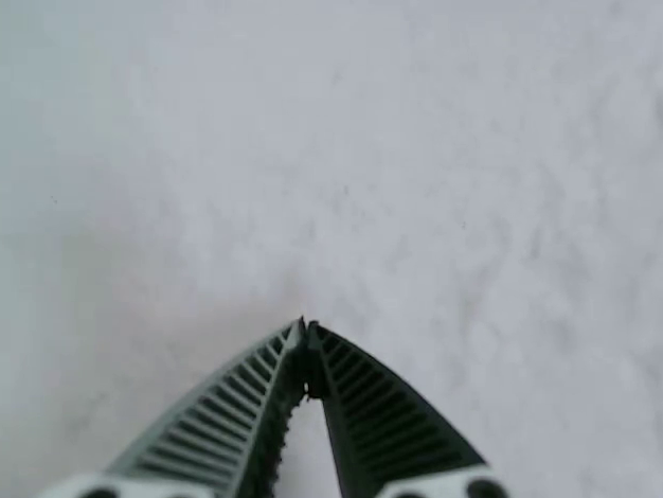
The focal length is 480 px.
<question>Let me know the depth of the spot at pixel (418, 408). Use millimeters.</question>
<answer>94 millimeters or so.</answer>
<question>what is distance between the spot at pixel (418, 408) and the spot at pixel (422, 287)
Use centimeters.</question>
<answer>About 5.6 centimeters, straight-line.</answer>
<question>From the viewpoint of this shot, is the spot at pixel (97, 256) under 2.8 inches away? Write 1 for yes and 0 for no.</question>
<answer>0</answer>
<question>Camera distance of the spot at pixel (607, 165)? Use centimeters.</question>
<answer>It's about 14.9 centimeters away.</answer>
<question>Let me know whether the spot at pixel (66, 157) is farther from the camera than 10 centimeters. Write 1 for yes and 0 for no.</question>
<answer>1</answer>
